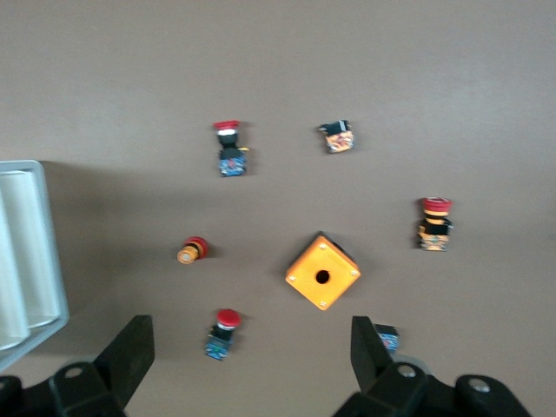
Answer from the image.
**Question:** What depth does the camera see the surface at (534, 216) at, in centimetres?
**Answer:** Somewhere near 48.9 cm.

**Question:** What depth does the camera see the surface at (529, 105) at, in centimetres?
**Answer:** Somewhere near 45.9 cm.

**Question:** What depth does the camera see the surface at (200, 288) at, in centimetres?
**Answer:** Somewhere near 55.5 cm.

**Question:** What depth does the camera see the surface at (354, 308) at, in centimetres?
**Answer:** Somewhere near 54.1 cm.

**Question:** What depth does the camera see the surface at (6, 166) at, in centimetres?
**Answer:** Somewhere near 47.5 cm.

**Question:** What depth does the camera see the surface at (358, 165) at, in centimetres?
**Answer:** Somewhere near 49.4 cm.

